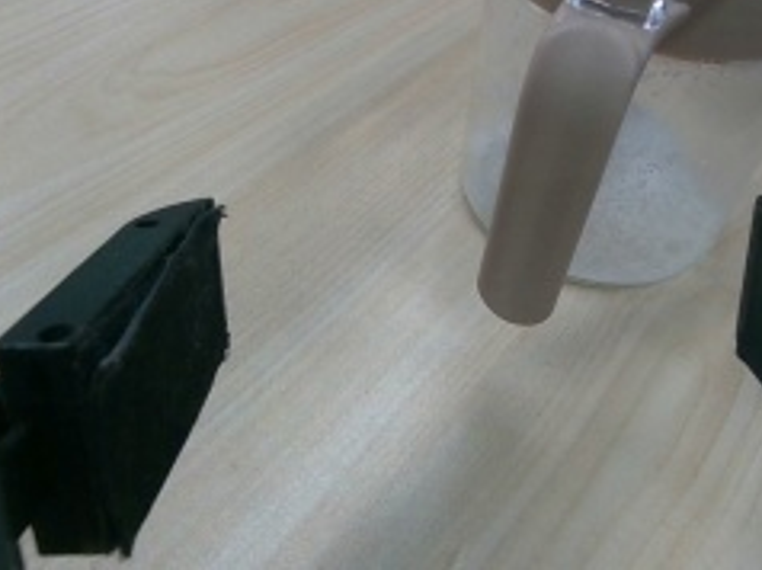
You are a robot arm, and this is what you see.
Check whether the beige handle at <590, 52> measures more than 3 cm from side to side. no
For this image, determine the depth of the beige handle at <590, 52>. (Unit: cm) 11.4
